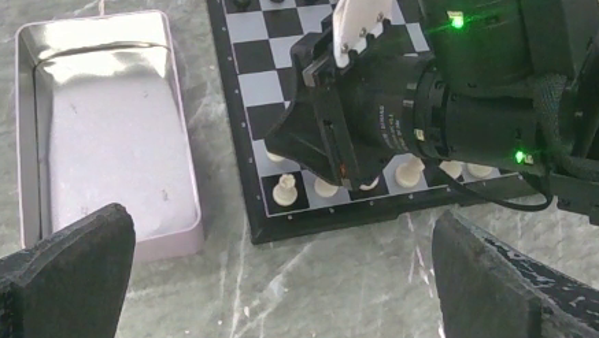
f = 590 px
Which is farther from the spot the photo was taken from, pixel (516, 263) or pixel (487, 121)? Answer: pixel (487, 121)
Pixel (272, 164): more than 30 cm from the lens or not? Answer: Yes
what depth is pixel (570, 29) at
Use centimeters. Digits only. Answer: 24
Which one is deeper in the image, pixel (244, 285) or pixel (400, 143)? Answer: pixel (244, 285)
